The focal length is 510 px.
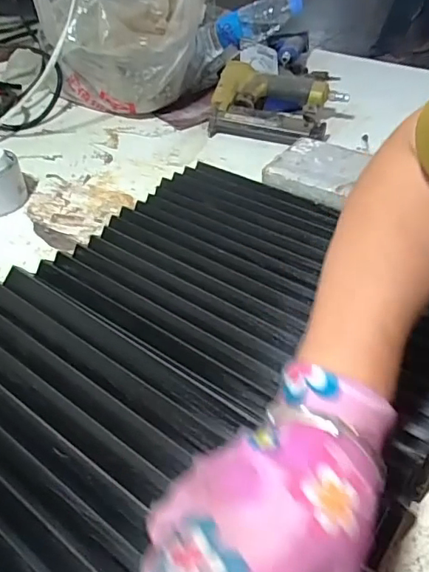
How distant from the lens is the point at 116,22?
0.761 metres

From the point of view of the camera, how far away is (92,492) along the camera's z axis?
13.21 inches

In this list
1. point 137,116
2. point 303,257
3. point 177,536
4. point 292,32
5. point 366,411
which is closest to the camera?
point 177,536

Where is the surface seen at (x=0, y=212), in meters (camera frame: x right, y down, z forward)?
(-0.288, -0.098, 0.672)

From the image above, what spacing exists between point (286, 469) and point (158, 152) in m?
0.641

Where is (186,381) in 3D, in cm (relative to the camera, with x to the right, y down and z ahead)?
(-2.3, 7.5, 40.3)

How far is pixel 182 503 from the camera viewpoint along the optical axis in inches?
9.43

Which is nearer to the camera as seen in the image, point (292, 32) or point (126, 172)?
point (126, 172)

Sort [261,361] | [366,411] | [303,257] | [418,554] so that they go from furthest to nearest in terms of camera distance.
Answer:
1. [303,257]
2. [261,361]
3. [418,554]
4. [366,411]

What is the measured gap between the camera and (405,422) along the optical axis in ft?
1.250

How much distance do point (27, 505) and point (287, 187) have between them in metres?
0.446

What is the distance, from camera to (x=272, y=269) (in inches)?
20.16

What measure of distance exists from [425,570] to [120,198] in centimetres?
53.9

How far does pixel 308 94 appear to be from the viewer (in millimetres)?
821

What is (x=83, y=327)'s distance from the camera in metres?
0.450

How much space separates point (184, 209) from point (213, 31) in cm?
62.6

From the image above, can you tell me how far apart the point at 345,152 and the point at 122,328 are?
0.368m

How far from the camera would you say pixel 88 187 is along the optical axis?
0.729 m

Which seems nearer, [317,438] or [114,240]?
[317,438]

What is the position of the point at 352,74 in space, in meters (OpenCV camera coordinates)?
(0.259, -0.399, 0.972)

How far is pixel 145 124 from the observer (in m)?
0.863

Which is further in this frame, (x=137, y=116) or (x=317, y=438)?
(x=137, y=116)

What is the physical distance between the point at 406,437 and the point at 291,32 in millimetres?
893
